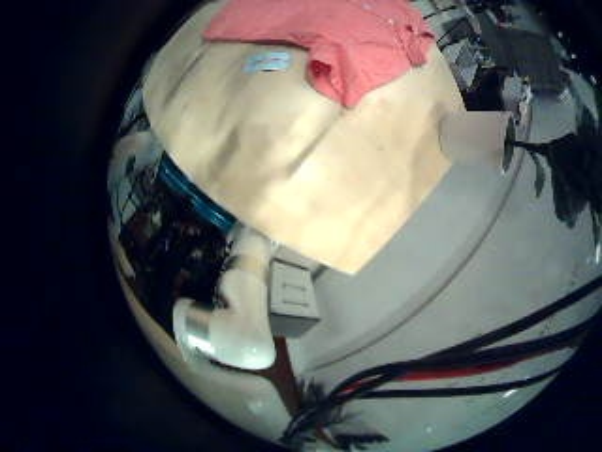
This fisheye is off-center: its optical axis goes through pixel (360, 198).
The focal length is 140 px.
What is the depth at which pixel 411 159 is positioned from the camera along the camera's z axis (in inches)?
15.37

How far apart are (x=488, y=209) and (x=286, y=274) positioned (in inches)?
59.69

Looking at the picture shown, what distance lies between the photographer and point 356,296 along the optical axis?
34.40 inches

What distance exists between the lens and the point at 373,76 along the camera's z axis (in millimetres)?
257

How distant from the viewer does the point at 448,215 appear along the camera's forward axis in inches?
31.18

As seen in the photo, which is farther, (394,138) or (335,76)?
(394,138)

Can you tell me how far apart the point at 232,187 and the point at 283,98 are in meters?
0.209

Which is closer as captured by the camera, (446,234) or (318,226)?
(318,226)

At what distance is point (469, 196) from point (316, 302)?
1444 mm

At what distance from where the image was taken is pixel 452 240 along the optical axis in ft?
2.317

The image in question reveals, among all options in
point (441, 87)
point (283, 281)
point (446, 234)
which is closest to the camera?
point (441, 87)

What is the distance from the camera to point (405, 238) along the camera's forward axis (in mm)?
902

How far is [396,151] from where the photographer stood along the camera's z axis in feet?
1.183

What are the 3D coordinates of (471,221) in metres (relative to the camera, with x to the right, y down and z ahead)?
(0.636, 0.129, 0.683)

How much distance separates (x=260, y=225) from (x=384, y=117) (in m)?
0.393

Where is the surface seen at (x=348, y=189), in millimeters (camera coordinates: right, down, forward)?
(-31, -24, 347)

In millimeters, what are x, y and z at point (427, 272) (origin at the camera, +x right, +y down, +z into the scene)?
(377, 415, 700)

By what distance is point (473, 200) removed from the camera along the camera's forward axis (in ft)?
2.388

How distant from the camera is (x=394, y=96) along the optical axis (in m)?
0.299

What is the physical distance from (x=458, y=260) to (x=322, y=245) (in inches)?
27.85

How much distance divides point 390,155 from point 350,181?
0.126 meters

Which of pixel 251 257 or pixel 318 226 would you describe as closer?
pixel 251 257

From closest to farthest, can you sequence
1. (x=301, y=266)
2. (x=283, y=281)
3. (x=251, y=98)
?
(x=251, y=98) → (x=283, y=281) → (x=301, y=266)
